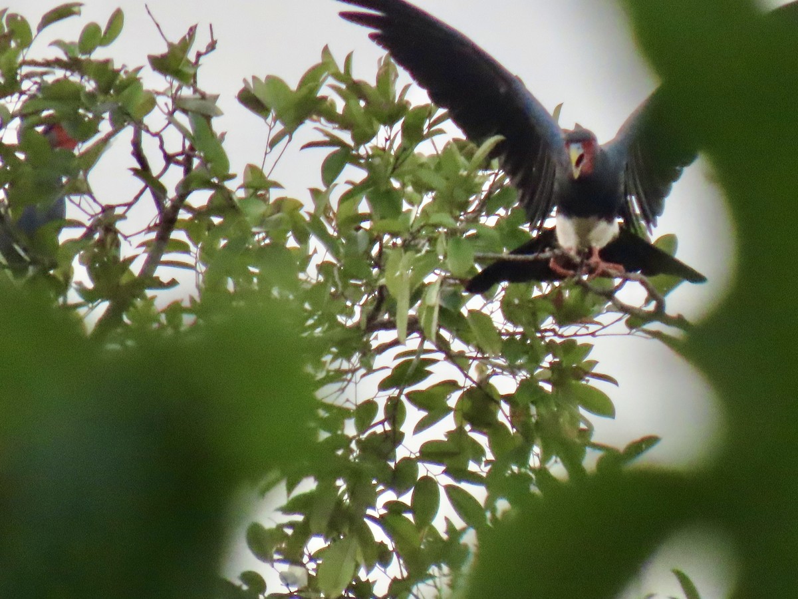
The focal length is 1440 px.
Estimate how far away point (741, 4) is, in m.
0.864
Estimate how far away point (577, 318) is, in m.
1.819
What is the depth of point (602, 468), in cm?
87.2
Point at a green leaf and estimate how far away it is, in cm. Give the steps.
Pixel: (399, 287)
Opposite edges: (398, 250), (403, 343)
Size in the image = sqrt((403 - 398)^2 + (343 - 250)^2) = 93 px
Physical size ≈ 10.5 cm
Depth = focal length * physical size / size in the image = 1440 * 10.5 / 93 = 162.6 cm
